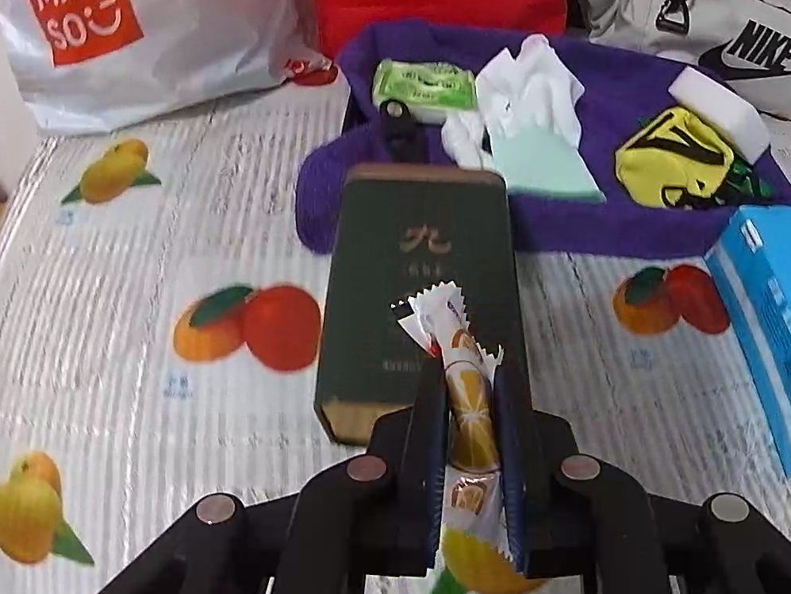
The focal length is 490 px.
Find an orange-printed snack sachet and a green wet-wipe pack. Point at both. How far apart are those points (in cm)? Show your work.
Orange-printed snack sachet: pixel (459, 390), depth ≈ 11.4 cm
Green wet-wipe pack: pixel (426, 86), depth ≈ 33.4 cm
Difference across the image ≈ 15.3 cm
Depth difference = 33.4 - 11.4 = 22.0 cm
Straight-line distance = sqrt(difference across the image^2 + depth difference^2) = sqrt(15.3^2 + 22.0^2) = 26.8 cm
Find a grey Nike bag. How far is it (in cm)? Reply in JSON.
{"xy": [723, 17], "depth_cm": 37.4}
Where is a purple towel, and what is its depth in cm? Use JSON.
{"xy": [636, 215], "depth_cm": 27.2}
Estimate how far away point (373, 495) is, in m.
0.074
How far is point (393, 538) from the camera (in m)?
0.068
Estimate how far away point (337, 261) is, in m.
0.196
